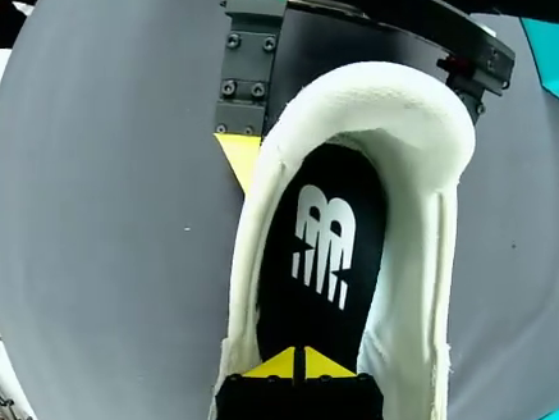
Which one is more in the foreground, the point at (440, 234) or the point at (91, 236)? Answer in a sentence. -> The point at (440, 234) is in front.
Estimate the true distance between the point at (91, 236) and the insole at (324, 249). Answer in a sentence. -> They're about 175 millimetres apart.
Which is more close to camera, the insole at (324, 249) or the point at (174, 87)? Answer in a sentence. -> It's the insole at (324, 249).
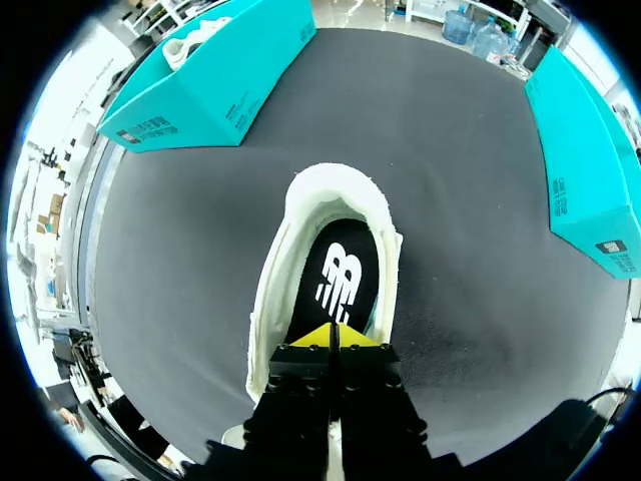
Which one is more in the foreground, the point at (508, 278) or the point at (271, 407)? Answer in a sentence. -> The point at (271, 407) is in front.
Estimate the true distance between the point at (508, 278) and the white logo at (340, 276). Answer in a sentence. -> They're about 182 millimetres apart.
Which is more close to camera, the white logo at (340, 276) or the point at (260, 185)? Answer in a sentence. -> It's the white logo at (340, 276).
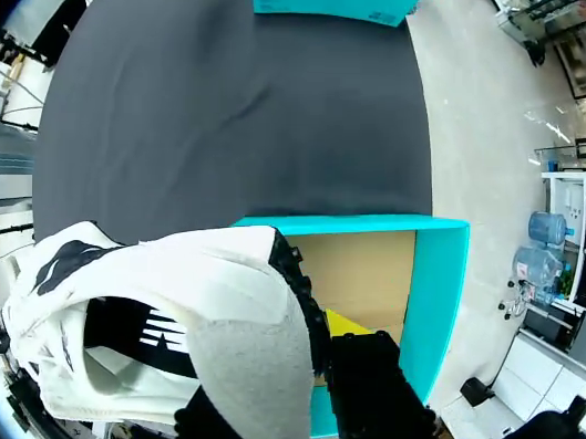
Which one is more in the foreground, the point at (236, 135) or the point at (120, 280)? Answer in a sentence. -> The point at (120, 280) is in front.
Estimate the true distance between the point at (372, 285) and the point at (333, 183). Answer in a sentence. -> They're about 190 millimetres apart.
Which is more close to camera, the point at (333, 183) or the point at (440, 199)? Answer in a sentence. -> It's the point at (333, 183).
